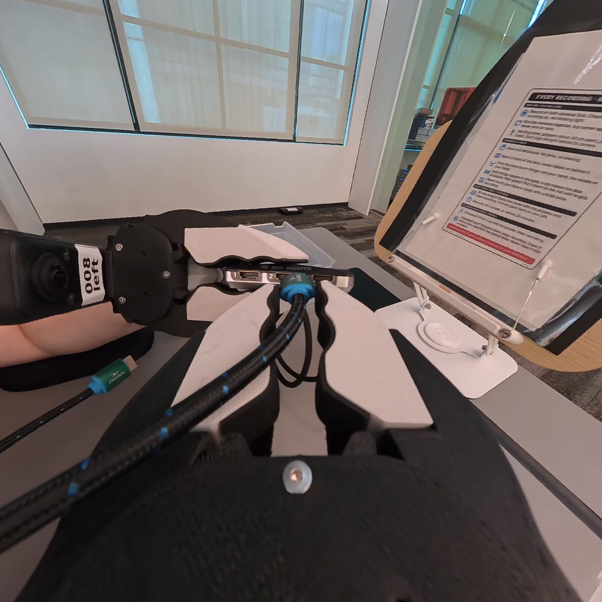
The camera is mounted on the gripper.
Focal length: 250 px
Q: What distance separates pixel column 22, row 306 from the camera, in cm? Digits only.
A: 11.8
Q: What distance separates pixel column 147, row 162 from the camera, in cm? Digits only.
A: 228.5
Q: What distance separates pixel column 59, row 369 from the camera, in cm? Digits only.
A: 34.2
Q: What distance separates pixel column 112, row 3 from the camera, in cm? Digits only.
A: 176.5
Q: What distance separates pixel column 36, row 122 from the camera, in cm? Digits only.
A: 188.1
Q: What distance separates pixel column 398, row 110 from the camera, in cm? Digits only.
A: 298.4
